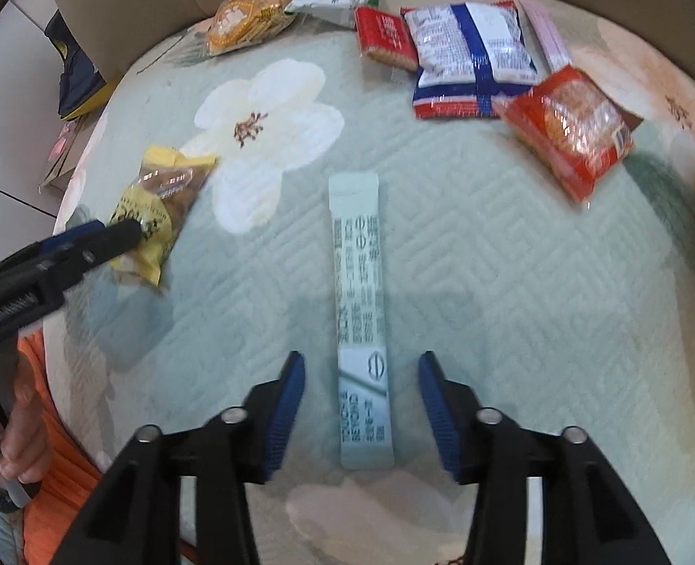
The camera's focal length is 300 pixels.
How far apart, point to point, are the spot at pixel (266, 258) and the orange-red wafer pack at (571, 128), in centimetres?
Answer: 18
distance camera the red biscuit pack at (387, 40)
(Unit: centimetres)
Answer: 14
